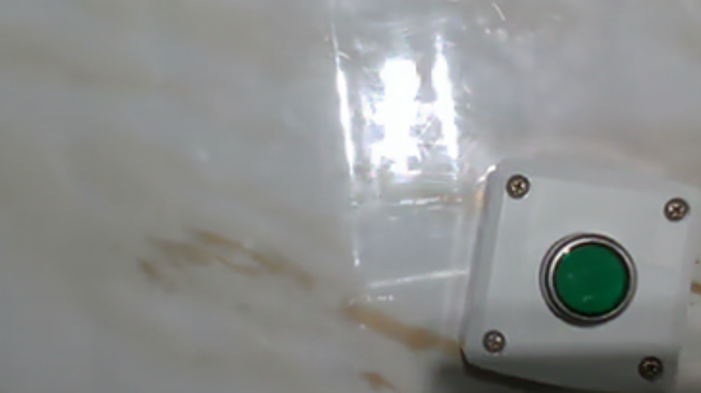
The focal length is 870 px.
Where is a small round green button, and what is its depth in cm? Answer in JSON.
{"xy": [590, 270], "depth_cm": 28.3}
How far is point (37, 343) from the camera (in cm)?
37.6
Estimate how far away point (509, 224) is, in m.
0.29
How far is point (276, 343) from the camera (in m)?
0.37
